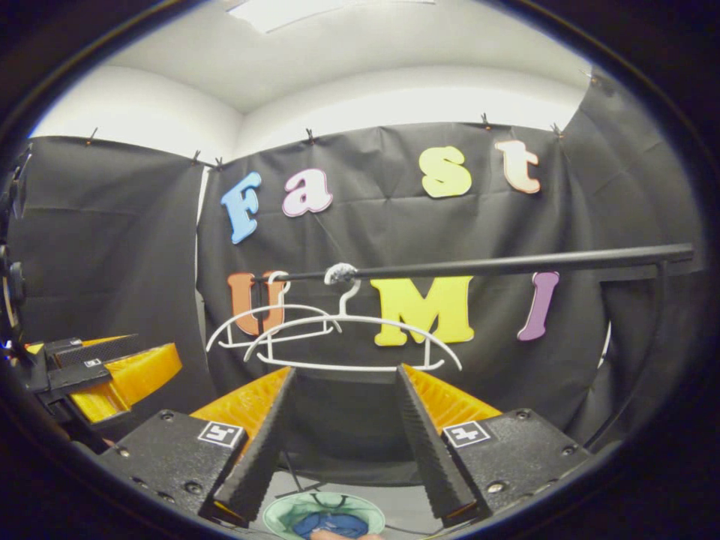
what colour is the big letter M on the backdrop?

yellow

Of the black rail at pixel <501, 264> and the surface at <495, 213>, which sits deeper in the scene?

surface at <495, 213>

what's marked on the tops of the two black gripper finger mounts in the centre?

Each has a square black-and-white fiducial-style tag on it.

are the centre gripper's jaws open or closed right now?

open

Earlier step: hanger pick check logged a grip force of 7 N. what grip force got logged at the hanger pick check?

7 N

Tell me how far it is between the black rail at pixel <501, 264> and the surface at <361, 165>. Use metres.

0.855

